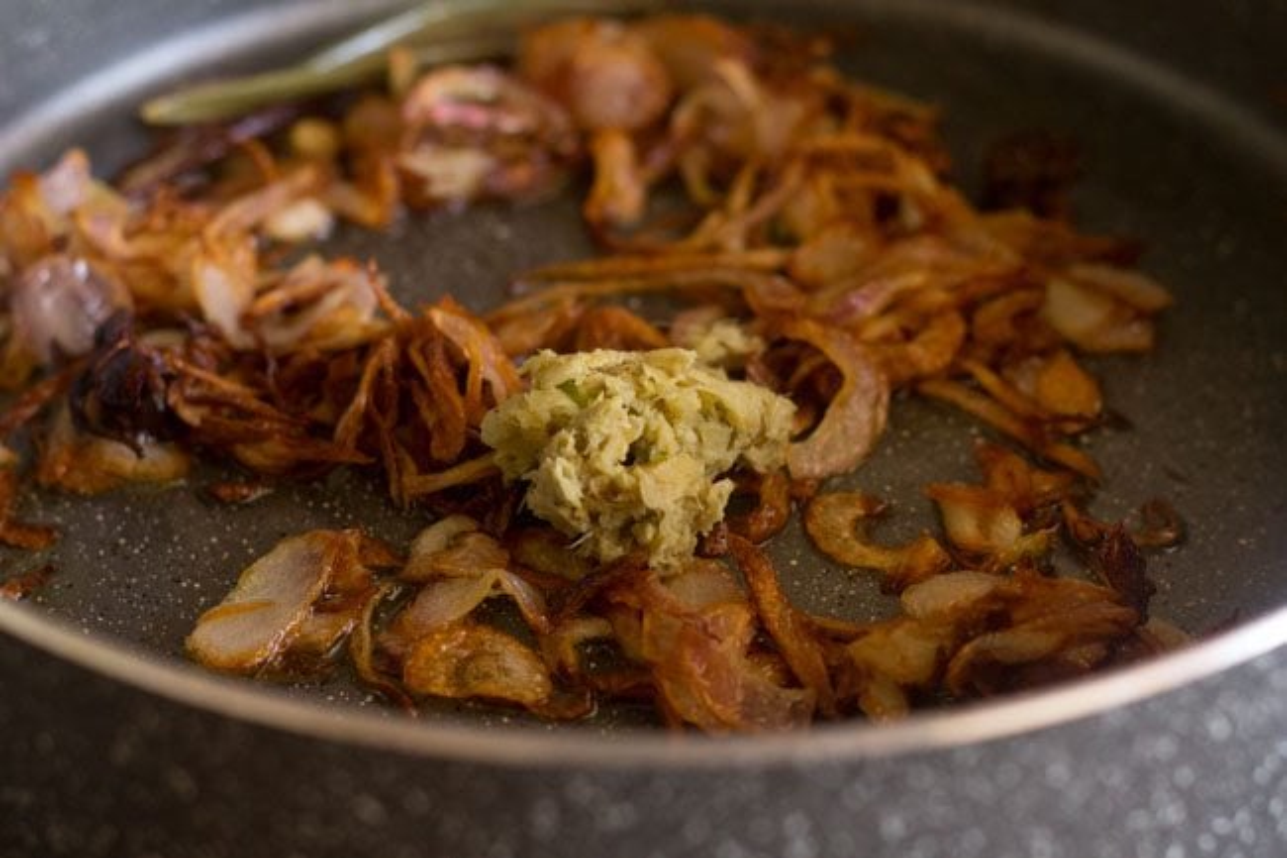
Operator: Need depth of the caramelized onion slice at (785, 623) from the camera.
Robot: 12.3 in
